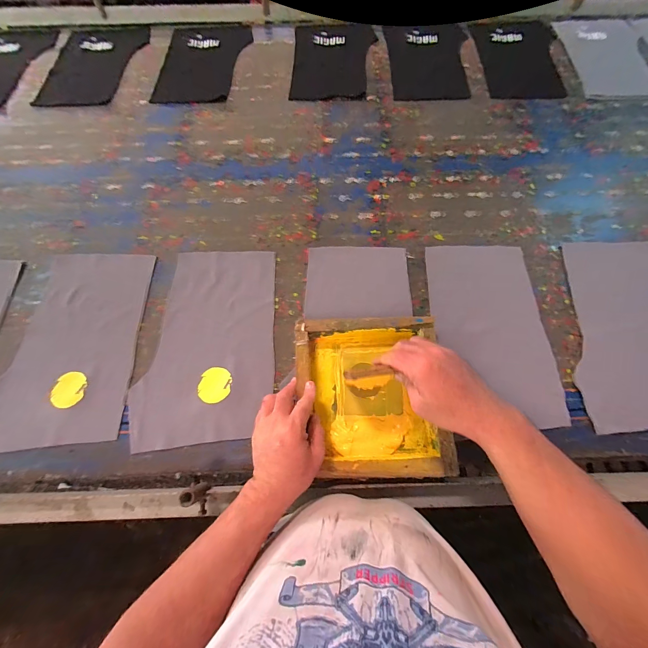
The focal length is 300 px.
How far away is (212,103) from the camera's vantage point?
762 millimetres

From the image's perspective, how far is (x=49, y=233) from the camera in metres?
0.627

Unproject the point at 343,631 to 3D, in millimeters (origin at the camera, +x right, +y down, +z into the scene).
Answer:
(15, 242, 235)

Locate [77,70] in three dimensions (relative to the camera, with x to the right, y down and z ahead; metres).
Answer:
(-0.670, -0.690, 0.812)

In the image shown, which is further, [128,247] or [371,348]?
[128,247]

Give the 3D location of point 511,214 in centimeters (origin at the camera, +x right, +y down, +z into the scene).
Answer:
(40.4, -23.7, 64.4)

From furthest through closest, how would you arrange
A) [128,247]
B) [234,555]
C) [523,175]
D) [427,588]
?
1. [523,175]
2. [128,247]
3. [234,555]
4. [427,588]

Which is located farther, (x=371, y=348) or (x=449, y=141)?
(x=449, y=141)

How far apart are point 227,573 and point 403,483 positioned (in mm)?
253

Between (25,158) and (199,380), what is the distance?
26.90 inches

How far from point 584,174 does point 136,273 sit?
3.253 ft

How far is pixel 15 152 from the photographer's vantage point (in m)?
0.691

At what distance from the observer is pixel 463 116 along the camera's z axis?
72.4 centimetres

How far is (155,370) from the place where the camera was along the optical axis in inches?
20.80

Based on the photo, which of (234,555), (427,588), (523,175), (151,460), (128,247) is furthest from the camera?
(523,175)

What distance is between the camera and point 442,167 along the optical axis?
68.7cm

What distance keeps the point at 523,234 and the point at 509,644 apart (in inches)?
25.27

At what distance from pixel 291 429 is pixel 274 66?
936 mm

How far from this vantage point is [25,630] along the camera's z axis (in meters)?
1.119

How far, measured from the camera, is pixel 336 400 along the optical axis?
1.667 ft

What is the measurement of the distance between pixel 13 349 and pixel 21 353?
22mm

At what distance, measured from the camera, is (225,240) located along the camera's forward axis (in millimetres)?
616
